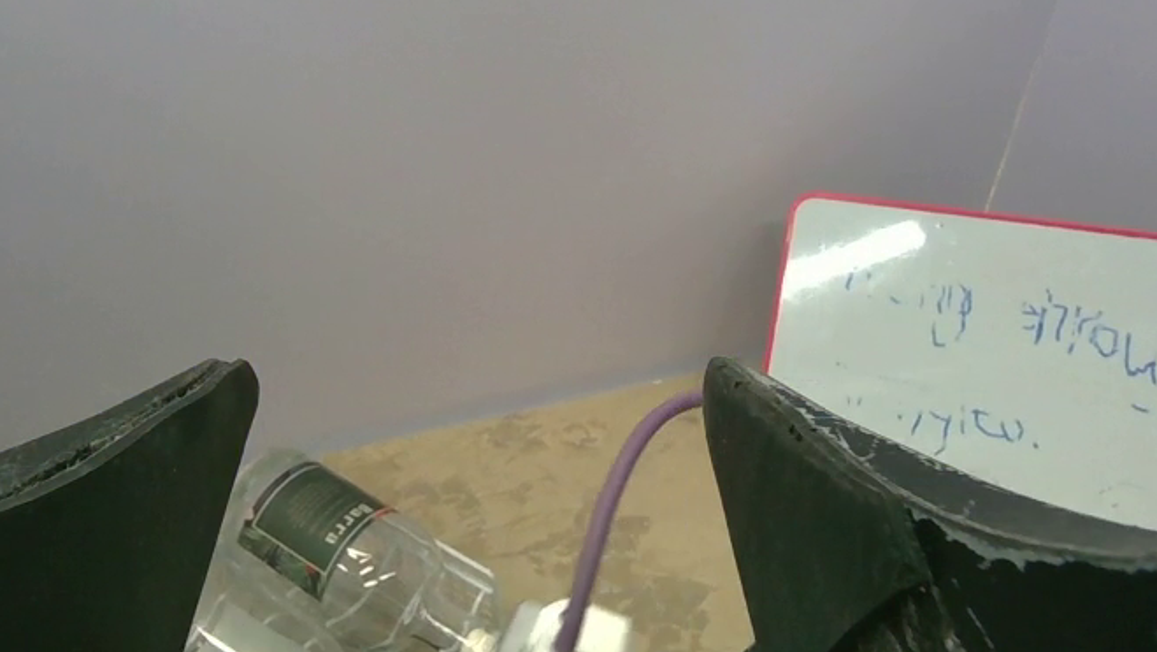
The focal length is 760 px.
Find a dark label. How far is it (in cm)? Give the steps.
Location: (313, 512)
Opposite edges: (277, 569), (342, 478)
Apparent size = √((342 − 277)² + (569 − 478)²) = 112 px
Physical size ≈ 7.2 cm
Distance from the camera = focal length × physical size ÷ apparent size = 760 × 7.2 ÷ 112 = 48.9 cm
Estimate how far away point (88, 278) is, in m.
0.66
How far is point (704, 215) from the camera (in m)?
0.82
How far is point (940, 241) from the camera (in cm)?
73.2
